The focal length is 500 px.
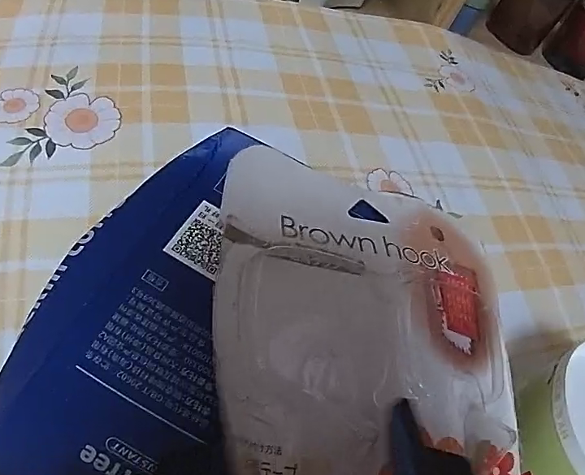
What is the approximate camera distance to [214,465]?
0.290 feet

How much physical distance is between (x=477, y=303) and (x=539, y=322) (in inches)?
3.69

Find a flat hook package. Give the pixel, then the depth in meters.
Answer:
(356, 361), 0.133 meters

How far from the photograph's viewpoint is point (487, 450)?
140 mm

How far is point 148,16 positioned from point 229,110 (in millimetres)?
99

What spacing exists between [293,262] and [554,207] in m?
0.234

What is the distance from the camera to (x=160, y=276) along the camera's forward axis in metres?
0.150

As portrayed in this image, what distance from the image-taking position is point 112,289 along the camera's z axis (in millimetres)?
142

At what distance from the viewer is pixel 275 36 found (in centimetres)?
30.7

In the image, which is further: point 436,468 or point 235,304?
point 235,304

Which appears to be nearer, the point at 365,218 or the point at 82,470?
the point at 82,470

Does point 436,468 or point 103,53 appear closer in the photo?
point 436,468

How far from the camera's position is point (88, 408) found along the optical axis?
118mm

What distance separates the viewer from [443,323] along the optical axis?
0.158 meters

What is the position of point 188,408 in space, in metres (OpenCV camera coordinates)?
(-0.028, 0.045, 0.127)

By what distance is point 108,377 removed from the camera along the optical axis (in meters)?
0.125

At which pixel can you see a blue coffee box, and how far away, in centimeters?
[120,344], 13.2 centimeters

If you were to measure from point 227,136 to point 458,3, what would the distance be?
289 mm

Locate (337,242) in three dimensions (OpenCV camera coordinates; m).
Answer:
(0.014, 0.002, 0.160)
